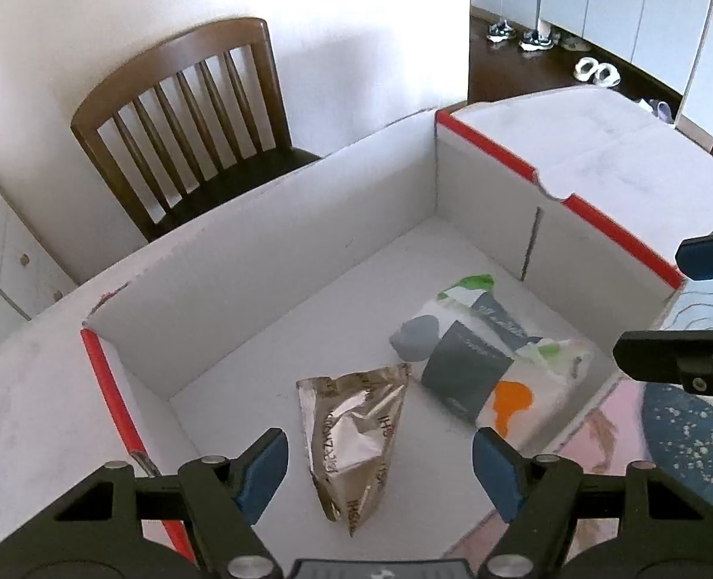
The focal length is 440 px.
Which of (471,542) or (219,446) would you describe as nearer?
(471,542)

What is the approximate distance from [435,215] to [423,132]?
7.8 cm

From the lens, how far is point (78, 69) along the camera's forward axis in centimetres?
64.9

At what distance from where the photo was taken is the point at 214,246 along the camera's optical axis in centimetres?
25.6

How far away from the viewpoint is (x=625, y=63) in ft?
5.42

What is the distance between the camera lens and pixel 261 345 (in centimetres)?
29.7

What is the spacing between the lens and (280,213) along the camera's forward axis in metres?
0.27

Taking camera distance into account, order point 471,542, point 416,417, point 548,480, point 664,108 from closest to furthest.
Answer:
point 548,480, point 471,542, point 416,417, point 664,108

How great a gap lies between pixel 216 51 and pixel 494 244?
73.5 centimetres

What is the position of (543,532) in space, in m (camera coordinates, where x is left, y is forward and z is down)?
(-0.032, 0.061, 0.041)

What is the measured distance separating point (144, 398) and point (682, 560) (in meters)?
0.26

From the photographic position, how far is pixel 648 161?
14.78 inches

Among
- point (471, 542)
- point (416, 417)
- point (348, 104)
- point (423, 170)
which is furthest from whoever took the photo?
point (348, 104)

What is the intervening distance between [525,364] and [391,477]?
10.1 cm

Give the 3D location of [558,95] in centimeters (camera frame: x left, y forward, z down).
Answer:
(-23.9, 45.3, -24.2)

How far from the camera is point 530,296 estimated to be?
285 millimetres

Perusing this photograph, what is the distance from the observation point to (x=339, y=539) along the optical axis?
21.8cm

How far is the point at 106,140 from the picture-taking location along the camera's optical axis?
2.520ft

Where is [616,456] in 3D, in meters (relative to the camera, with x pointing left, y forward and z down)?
(-0.162, 0.223, 0.102)

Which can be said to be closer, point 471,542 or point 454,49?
point 471,542

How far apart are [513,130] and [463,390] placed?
0.29 m

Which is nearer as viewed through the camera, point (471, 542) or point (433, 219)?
point (471, 542)

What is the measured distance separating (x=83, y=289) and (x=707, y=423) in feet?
1.75
